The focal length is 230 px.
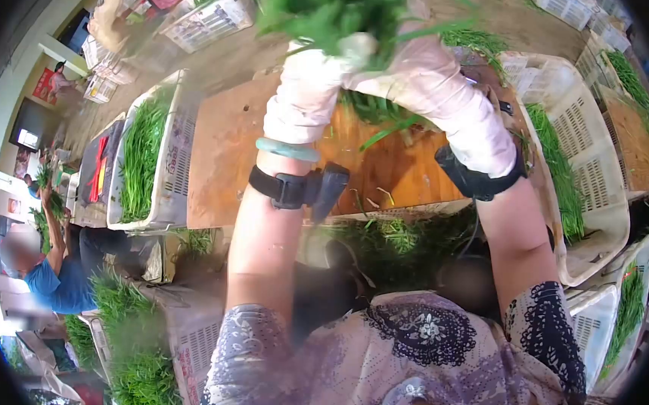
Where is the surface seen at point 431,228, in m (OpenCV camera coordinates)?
(0.333, 0.083, 0.673)

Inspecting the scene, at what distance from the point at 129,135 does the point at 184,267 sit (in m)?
0.668

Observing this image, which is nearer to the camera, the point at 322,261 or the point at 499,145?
the point at 499,145

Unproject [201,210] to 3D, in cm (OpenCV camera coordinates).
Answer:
(-30.9, 2.1, 52.9)

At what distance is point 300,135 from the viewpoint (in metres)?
0.210

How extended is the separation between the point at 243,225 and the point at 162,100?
0.915 m

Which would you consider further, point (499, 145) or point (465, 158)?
point (465, 158)

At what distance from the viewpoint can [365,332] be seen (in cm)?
23.1

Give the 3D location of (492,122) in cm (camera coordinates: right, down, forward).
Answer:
(14.7, -6.9, 15.5)

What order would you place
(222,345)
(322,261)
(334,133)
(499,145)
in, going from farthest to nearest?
(322,261)
(334,133)
(222,345)
(499,145)

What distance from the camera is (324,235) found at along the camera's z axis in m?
0.807

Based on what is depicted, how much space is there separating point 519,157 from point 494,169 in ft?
0.109

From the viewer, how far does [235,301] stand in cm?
24.1

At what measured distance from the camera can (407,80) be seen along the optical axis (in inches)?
6.28

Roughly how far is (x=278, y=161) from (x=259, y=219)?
6.3 cm

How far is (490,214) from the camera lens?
208 millimetres

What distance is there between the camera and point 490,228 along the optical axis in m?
0.220

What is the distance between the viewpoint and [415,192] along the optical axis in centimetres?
41.6

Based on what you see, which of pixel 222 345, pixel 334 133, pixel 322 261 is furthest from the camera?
pixel 322 261

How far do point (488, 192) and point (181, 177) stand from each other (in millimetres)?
928

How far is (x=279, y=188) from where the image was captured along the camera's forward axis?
0.746 feet

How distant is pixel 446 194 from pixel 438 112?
0.895 ft
